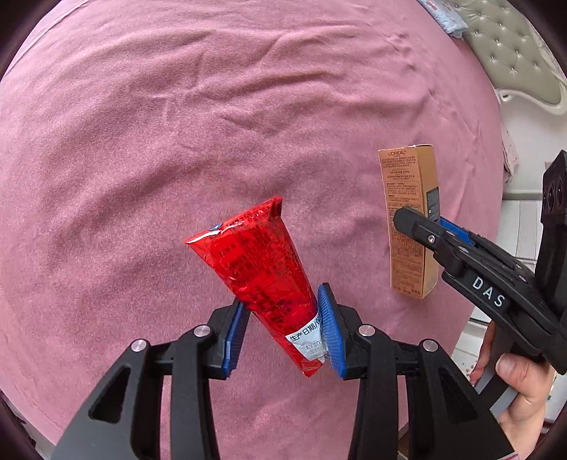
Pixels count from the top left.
Going by depth from the camera, is the shiny red tube @ [255, 268] the nearer one relative to the pink bedspread @ [177, 124]? Return a boolean.
Answer: True
I'd like to know which is nearer the camera: the spot at [352, 106] or the spot at [133, 245].
Answer: spot at [133, 245]
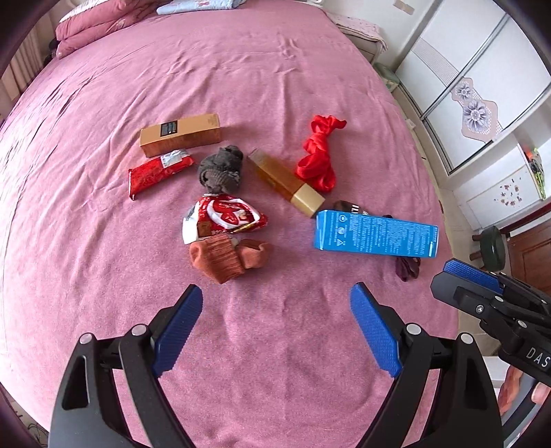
Going by depth from the camera, is the spot at [269, 143] the nearer one relative to the pink bed @ [103, 292]? Return a boolean.
Answer: False
I'd like to know which is nearer the camera: the spot at [134, 215] or the spot at [249, 116].
Answer: spot at [134, 215]
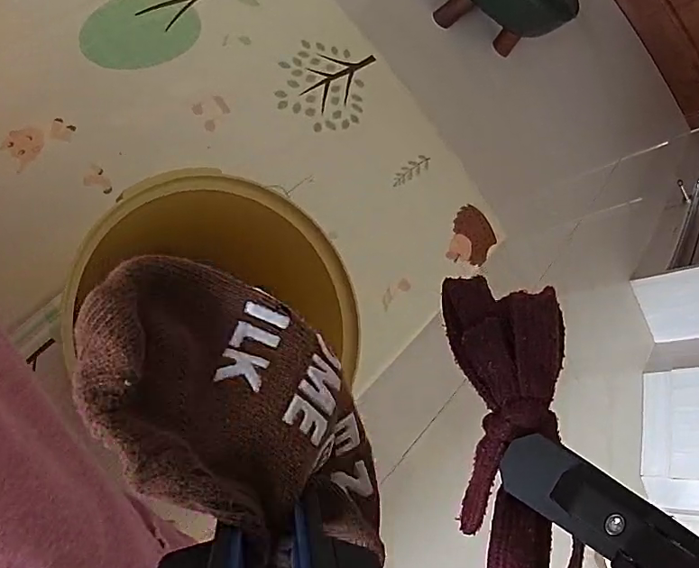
Going by depth from the camera, is the brown knitted sock @ [221, 397] the nearer one relative to the yellow bin @ [338, 270]? Return a boolean.
Answer: True
I'd like to know which is nearer the camera: the spot at [247, 169] or the spot at [372, 509].
Answer: spot at [372, 509]
